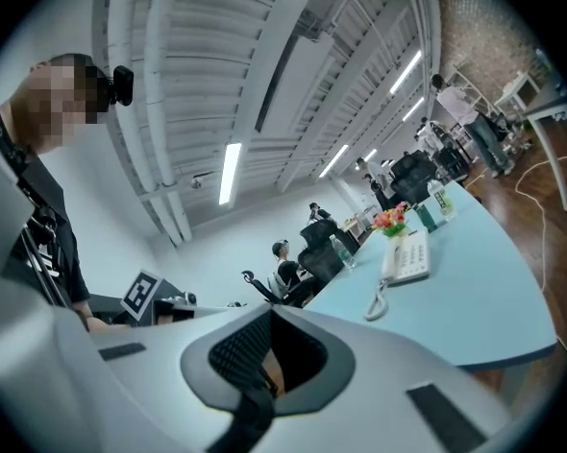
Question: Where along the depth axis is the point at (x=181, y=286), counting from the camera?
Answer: 222.0 cm

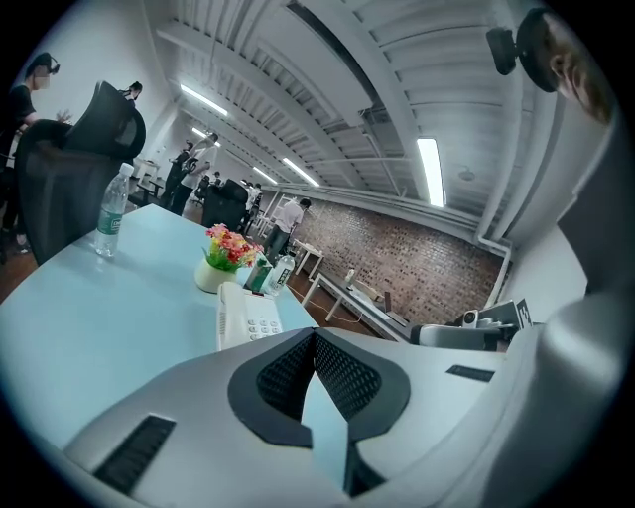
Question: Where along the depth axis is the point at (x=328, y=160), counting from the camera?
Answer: 299.5 cm

